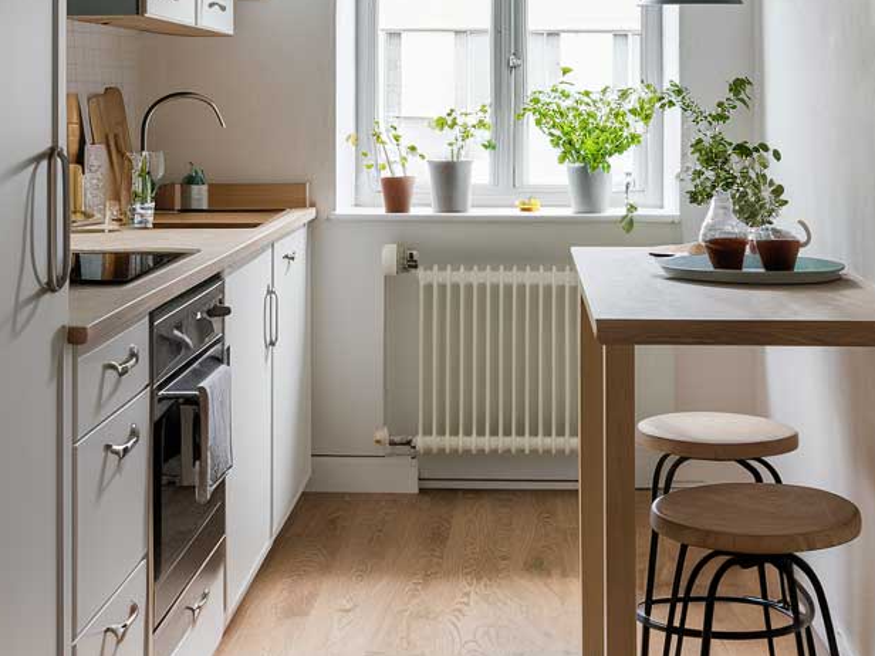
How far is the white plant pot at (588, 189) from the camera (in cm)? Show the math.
Endpoints: (584, 164), (584, 215)
True size ≈ 16.8 cm
Size in the image = 215 - 164 = 51 px
Focal length ≈ 1250 px
Distance = focal length * true size / size in the image = 1250 * 16.8 / 51 = 411.8 cm
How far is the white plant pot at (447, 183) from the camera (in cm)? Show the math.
Endpoints: (449, 158), (449, 214)
True size ≈ 18.5 cm
Size in the image = 214 - 158 = 56 px
Distance = focal length * true size / size in the image = 1250 * 18.5 / 56 = 412.9 cm
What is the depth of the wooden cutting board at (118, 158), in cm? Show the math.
Endpoints: (103, 89), (124, 214)
True size ≈ 37.5 cm
Size in the image = sqrt((124 - 103)^2 + (214 - 89)^2) = 127 px
Distance = focal length * true size / size in the image = 1250 * 37.5 / 127 = 369.1 cm
